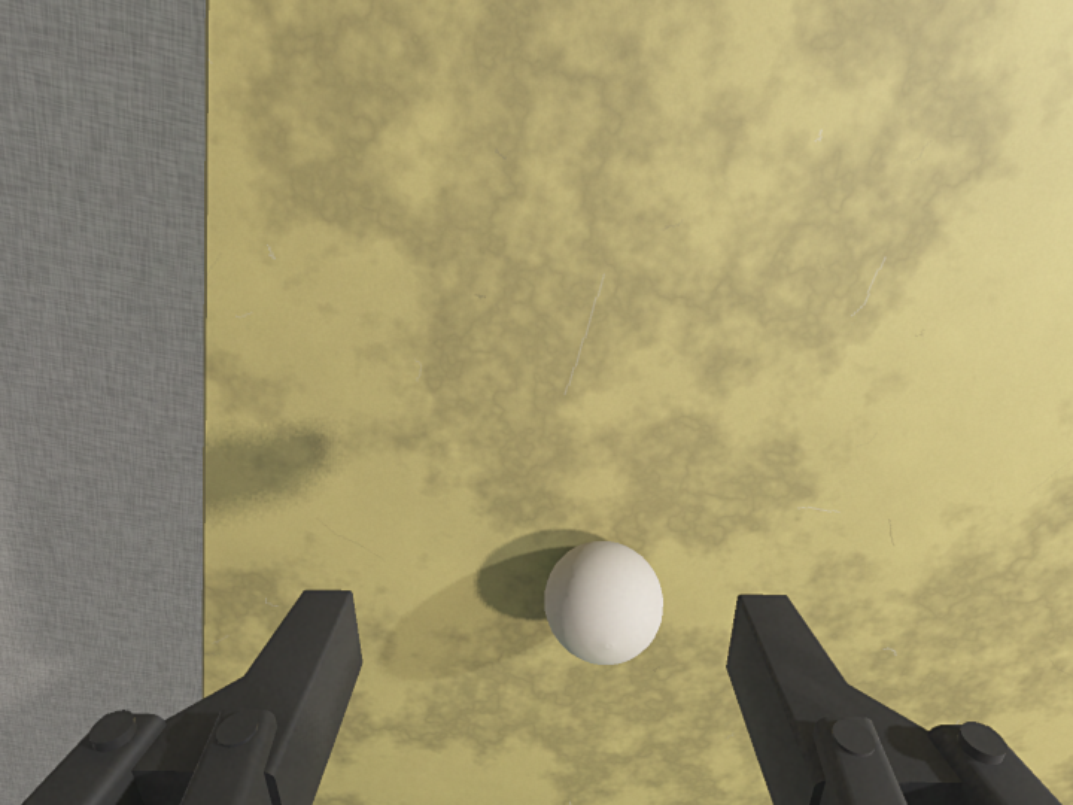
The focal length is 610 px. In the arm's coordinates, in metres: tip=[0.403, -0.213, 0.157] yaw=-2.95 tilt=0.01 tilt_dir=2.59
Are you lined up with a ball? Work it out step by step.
Ball: at (604, 603)
Spot straight below the gripper: (543, 375)
Offset right in the image ≈ 0.020 m
Offset up in the image ≈ -0.065 m
Image right, in the arm's axes = (cos(yaw), sin(yaw)) = (cos(-2.95), sin(-2.95)) = (-0.982, -0.190)
Image up, in the arm's axes = (-sin(yaw), cos(yaw)) = (0.190, -0.982)
Move = offset right × image right + offset up × image up = 0.020 × (-0.982, -0.190) + (-0.065) × (0.190, -0.982) = (-0.032, 0.060) m
Target = tip + move = (0.403, -0.213) + (-0.032, 0.060) = (0.371, -0.153) m
Distance to move = √((-0.032)² + 0.060²) = 0.068 m
Lined up (within 0.02 m)? 0.068 ≥ 0.02, so no
